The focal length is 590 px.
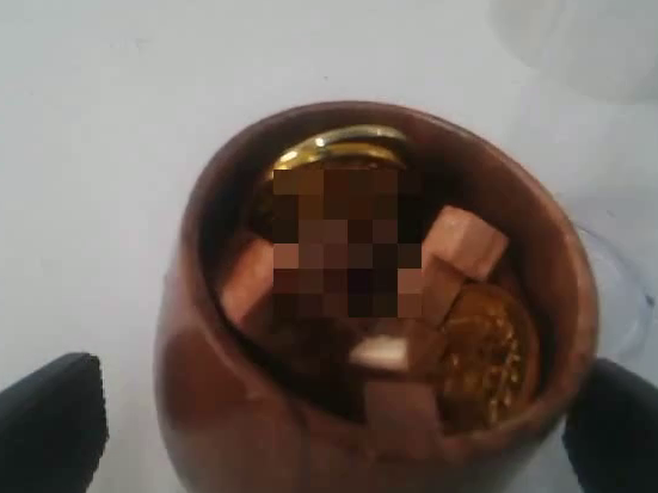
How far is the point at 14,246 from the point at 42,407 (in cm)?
7.3

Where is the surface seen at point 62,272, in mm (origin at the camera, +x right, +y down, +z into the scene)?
(-68, 7, 151)

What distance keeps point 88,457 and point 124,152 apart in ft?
0.328

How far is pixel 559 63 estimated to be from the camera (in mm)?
275

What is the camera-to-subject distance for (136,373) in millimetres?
139

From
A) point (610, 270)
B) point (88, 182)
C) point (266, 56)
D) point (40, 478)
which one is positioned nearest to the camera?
point (40, 478)

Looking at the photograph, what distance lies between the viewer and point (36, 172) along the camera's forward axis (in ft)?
0.561

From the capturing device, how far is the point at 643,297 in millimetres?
189

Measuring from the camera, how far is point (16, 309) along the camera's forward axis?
0.143 meters

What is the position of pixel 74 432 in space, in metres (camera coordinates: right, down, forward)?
(-0.045, 0.033, 0.107)

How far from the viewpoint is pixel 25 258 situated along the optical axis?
0.499ft

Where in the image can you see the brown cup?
(377,328)

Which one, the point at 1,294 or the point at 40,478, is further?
the point at 1,294

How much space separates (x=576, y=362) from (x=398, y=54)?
18.8cm

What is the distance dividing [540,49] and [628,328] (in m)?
0.155

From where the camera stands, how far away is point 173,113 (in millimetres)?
199

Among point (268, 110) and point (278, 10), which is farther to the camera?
point (278, 10)

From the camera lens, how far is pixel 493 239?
11.5 cm
